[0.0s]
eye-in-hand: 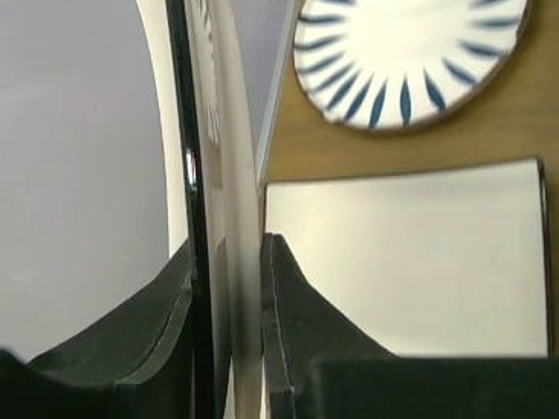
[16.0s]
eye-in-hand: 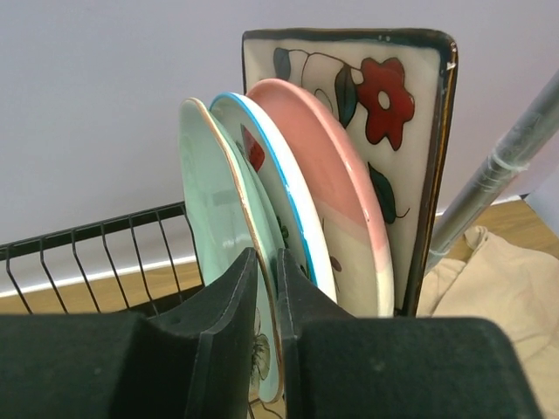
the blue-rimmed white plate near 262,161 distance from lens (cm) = 17
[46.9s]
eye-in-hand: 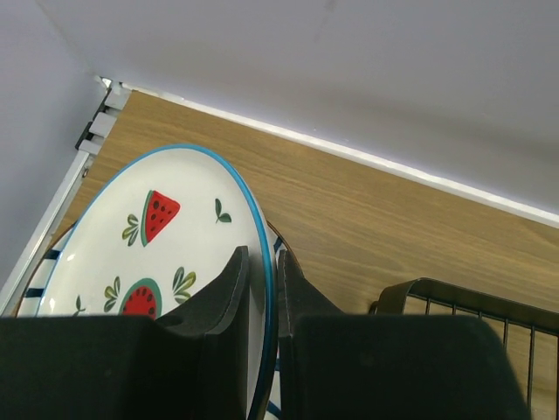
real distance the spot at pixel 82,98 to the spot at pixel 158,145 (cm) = 9
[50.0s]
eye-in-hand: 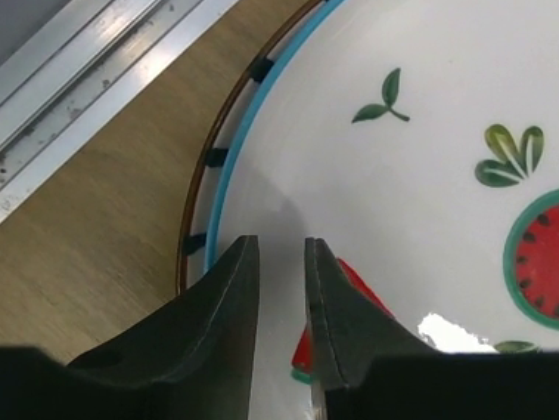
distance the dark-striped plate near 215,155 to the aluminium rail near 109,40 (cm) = 5
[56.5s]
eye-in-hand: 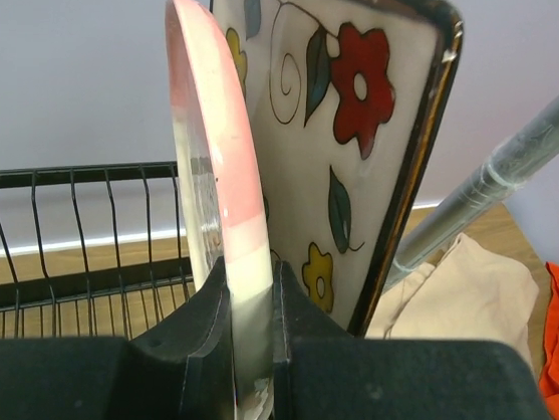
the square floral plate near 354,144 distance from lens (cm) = 12
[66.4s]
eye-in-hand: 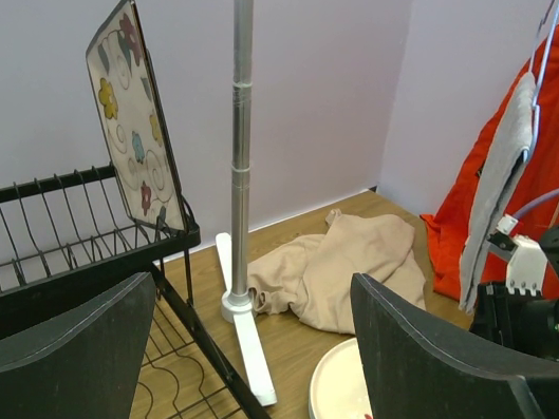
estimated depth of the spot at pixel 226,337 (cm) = 61
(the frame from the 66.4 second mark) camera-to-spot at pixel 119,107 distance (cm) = 46
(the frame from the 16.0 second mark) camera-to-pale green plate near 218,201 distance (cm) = 24
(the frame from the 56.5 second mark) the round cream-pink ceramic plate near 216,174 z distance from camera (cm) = 10
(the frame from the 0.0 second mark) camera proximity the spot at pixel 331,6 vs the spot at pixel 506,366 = spot at pixel 506,366
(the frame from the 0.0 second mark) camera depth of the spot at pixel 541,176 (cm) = 37
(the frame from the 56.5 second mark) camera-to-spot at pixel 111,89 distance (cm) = 34
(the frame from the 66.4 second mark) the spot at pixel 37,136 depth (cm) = 56
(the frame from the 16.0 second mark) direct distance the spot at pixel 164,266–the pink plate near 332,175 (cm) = 45
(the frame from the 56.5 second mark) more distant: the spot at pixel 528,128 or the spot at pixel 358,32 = spot at pixel 528,128
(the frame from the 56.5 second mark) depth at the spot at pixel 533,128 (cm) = 18
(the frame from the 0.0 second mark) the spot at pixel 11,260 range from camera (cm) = 38
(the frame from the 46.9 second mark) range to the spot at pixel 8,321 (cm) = 3
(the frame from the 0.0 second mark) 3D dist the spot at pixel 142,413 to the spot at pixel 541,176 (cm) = 36
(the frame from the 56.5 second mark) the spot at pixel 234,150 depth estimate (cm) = 11
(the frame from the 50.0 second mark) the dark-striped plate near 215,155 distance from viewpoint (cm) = 15
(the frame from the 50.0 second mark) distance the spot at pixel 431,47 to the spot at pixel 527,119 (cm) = 3
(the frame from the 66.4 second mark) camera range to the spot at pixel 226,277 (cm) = 69
